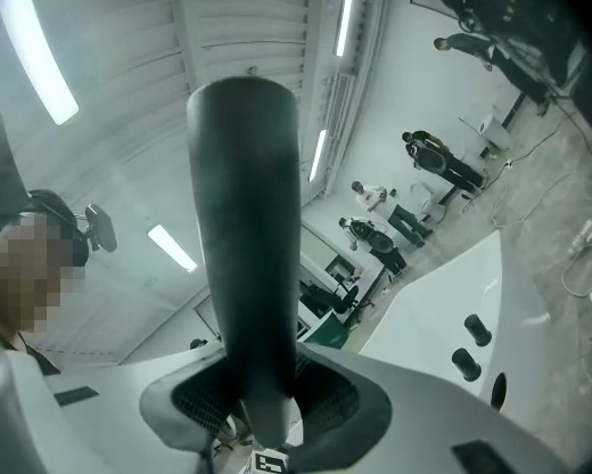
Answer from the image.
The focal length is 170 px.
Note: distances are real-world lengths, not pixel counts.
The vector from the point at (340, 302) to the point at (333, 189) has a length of 3.22 m.
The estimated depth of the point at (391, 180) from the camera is 3.67 m.
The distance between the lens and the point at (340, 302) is 3.02 m.
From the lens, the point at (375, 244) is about 2.91 m away.
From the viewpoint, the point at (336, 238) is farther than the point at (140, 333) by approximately 2.06 m.
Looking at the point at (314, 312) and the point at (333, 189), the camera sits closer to the point at (314, 312).
